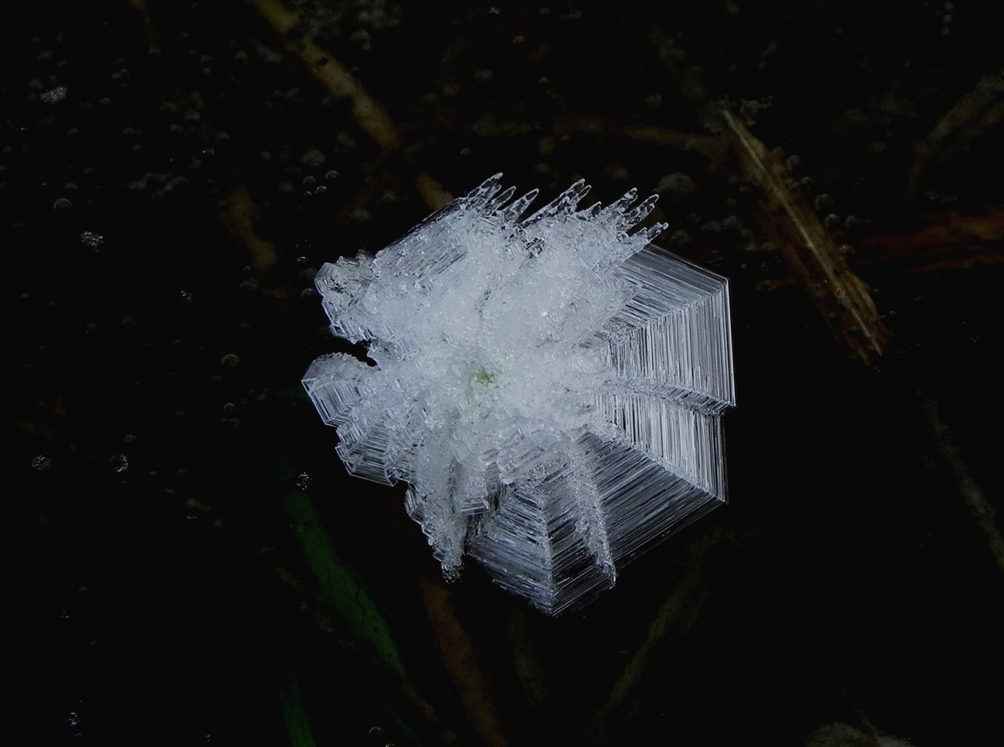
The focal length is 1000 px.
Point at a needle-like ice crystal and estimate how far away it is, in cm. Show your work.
Position in the image: (532, 386)
Edge pixels: (339, 259), (713, 506)
Apparent size = √((713 - 339)² + (506 - 259)²) = 448 px
Actual size ≈ 2.4 cm
Depth = focal length × actual size / apparent size = 1000 × 2.4 / 448 = 5.4 cm
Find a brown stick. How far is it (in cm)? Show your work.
Position in the image: (812, 254)
Edge pixels: (724, 111), (875, 355)
Apparent size = √((875 - 724)² + (355 - 111)²) = 287 px
Actual size ≈ 1.7 cm
Depth = focal length × actual size / apparent size = 1000 × 1.7 / 287 = 5.9 cm
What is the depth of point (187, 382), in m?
0.060
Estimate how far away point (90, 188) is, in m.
0.060
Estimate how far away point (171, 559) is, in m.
0.060
